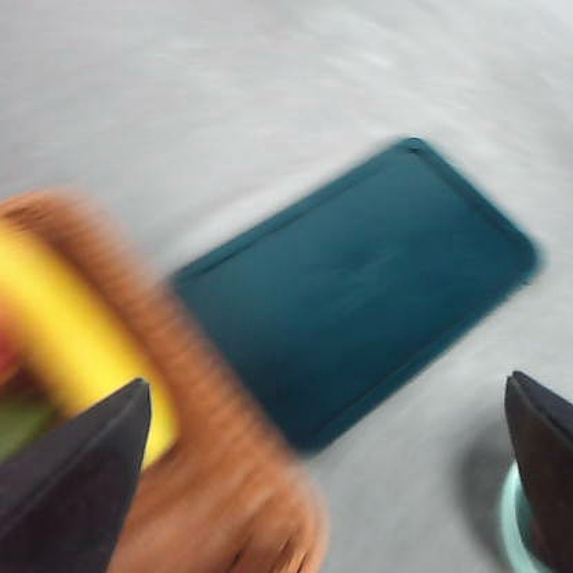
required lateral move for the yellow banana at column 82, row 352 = left
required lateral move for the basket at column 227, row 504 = left
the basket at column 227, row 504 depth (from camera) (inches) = 14.3
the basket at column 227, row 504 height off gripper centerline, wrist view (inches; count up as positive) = -7.8
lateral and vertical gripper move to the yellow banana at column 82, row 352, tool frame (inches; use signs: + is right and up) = (-5.8, -4.7)
